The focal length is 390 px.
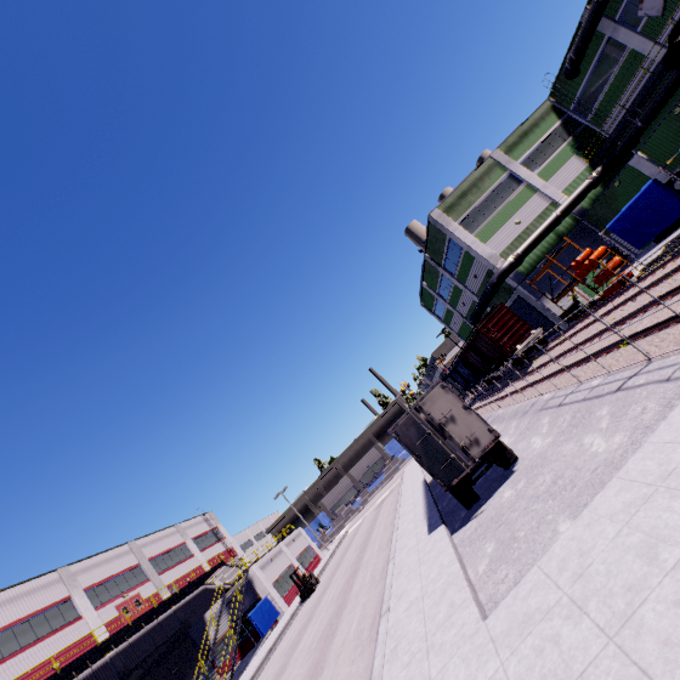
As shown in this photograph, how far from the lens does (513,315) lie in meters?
31.3

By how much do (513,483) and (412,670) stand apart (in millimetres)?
6946

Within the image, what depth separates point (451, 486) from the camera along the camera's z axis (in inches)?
521

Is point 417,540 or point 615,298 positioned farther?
point 615,298

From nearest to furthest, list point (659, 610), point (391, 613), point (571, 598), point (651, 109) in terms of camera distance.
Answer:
point (659, 610)
point (571, 598)
point (391, 613)
point (651, 109)

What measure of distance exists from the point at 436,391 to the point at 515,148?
31.2 meters

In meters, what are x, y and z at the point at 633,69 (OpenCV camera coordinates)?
(22.24, -20.45, 28.39)

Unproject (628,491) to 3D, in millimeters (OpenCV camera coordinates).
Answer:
(4426, 2309, 5830)

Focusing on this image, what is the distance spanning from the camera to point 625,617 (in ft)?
13.4

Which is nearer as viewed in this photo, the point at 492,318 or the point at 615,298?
the point at 615,298

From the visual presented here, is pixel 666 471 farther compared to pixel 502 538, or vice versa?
pixel 502 538

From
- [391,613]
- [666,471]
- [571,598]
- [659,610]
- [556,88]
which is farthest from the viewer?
[556,88]

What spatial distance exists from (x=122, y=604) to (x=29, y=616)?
746cm

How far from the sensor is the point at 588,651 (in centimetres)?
414

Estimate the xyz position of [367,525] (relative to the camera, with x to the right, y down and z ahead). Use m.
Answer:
(2.87, 18.69, 39.46)

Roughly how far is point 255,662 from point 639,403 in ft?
91.1

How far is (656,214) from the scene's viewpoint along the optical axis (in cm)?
1706

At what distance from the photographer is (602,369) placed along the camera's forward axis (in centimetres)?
1242

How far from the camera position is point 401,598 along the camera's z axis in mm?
10903

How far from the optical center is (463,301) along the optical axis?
44453 millimetres

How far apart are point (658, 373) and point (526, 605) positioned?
20.9 feet

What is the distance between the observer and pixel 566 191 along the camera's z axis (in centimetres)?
3305

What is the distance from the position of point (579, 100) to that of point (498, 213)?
1236cm
